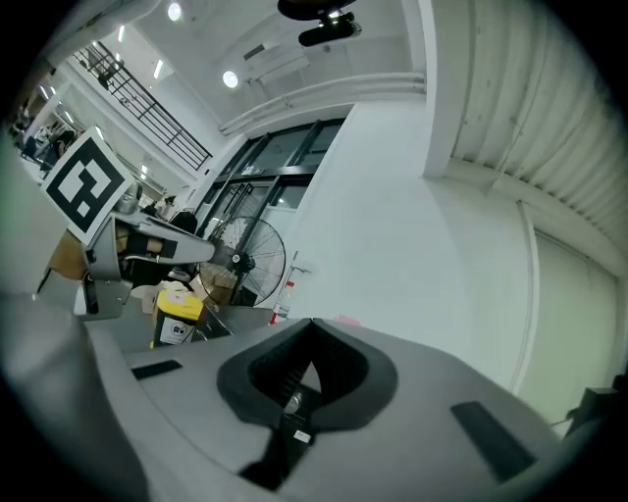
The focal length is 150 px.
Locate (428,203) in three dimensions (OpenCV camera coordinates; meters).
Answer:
(0.969, -0.380, 1.058)

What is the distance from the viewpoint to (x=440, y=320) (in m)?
0.759

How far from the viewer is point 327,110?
99.74 inches

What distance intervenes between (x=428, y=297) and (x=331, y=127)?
11.656 ft

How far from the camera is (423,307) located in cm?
83.3

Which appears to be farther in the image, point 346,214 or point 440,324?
point 346,214

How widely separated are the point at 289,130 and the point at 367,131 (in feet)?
8.542

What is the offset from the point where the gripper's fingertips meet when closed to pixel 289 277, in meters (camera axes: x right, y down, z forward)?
(-0.204, 0.204, 1.133)

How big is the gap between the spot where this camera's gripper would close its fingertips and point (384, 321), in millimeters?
1028

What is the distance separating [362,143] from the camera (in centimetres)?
158.6

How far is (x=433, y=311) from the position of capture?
0.798m

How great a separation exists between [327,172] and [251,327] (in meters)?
1.642

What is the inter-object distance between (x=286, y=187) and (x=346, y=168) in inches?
47.90

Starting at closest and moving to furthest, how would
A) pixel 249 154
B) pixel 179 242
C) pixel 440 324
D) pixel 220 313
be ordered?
pixel 179 242, pixel 220 313, pixel 440 324, pixel 249 154

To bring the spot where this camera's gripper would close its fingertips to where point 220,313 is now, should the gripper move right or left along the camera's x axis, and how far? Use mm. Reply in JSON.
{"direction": "left", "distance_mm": 363}

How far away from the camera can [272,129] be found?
3.429 meters

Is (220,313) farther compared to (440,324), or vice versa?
(440,324)

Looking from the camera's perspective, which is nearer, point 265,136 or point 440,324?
point 440,324

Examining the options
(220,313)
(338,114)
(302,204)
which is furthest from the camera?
(338,114)

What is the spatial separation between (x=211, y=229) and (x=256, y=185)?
1.313 metres

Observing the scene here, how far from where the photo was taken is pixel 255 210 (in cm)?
230.6

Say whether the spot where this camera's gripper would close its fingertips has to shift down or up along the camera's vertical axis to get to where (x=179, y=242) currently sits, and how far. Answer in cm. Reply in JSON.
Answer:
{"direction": "up", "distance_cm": 5.8}

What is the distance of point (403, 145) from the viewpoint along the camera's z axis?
1.364 m

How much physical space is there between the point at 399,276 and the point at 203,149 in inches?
248.98

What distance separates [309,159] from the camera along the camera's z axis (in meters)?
2.487

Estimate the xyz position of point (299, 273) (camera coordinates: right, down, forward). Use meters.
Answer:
(-0.128, 0.216, 1.251)

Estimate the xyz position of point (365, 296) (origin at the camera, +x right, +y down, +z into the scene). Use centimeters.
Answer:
(36.3, 34.9, 100.2)
